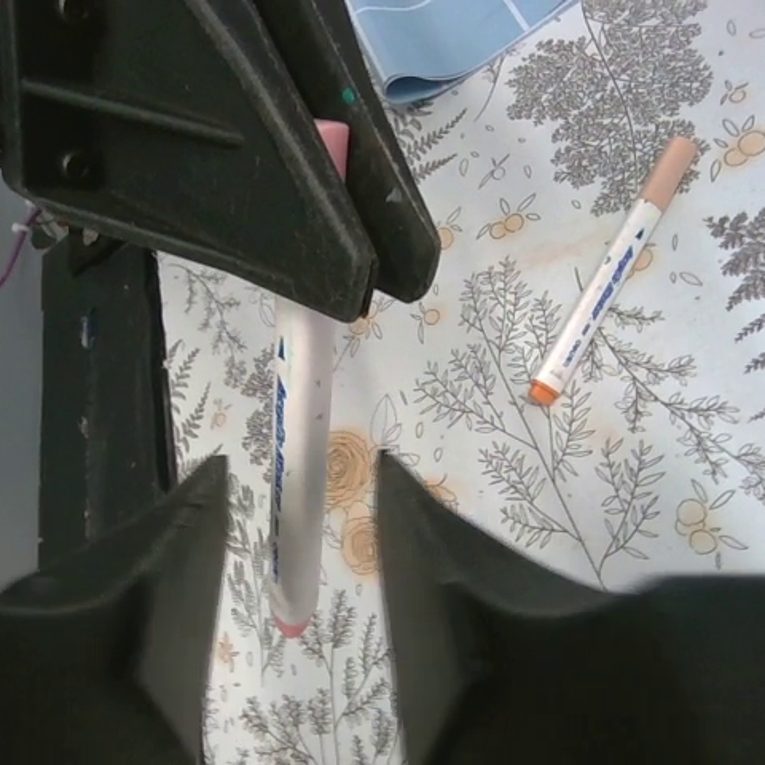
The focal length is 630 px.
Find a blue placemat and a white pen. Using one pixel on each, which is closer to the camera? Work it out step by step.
Blue placemat: pixel (423, 43), depth ≈ 35.6 cm
White pen: pixel (678, 158), depth ≈ 25.3 cm
Compare the depths: 25.3 < 35.6
Closer to the camera: white pen
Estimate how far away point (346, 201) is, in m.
0.105
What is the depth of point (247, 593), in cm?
32.2
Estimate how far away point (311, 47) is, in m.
0.118
